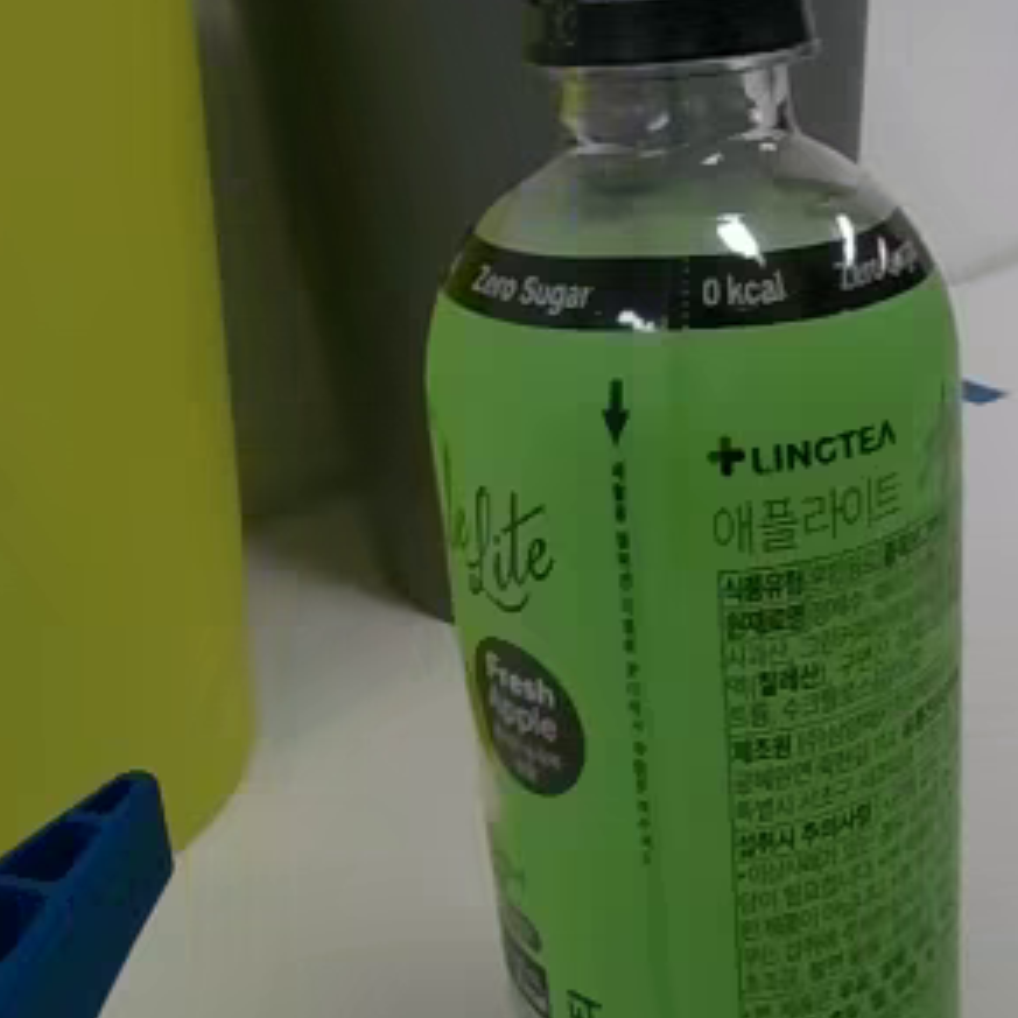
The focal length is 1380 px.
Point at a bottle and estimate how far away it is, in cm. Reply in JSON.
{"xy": [704, 683], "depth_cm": 14.4}
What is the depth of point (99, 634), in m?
0.29
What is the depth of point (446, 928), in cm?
28.9
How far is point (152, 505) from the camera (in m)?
0.30
